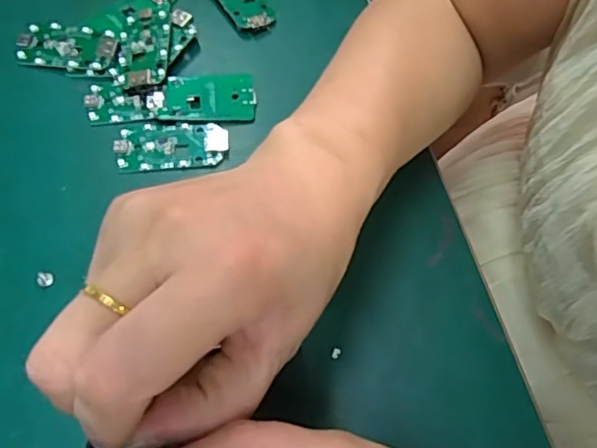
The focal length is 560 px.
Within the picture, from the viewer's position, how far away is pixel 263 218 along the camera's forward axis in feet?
0.527

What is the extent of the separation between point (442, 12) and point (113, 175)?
20.3 cm

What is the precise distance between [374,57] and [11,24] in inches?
9.89

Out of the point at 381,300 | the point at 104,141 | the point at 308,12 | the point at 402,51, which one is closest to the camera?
the point at 402,51

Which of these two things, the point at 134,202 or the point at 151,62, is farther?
the point at 151,62

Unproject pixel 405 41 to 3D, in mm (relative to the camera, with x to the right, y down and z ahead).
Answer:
(54, -90, 271)

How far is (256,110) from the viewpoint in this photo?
0.349 metres

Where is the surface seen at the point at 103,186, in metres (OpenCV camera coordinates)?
(-0.109, -0.022, 0.323)

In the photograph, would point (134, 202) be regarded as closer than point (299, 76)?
Yes

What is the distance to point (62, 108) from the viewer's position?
0.347 meters

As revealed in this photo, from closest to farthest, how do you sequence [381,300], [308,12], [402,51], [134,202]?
[134,202] → [402,51] → [381,300] → [308,12]

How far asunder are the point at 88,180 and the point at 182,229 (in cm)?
19.9

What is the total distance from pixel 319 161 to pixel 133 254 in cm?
7.9

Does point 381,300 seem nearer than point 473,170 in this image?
Yes

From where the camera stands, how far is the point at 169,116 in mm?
343

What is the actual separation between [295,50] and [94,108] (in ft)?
0.434

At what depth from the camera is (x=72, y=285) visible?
29.7cm

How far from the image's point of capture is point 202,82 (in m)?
0.349

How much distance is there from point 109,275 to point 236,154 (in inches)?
7.70

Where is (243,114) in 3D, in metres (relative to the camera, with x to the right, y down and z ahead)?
(-0.033, -0.067, 0.346)

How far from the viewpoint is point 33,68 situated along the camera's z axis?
0.362m

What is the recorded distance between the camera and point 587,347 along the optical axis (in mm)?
220

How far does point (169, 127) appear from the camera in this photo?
1.121ft
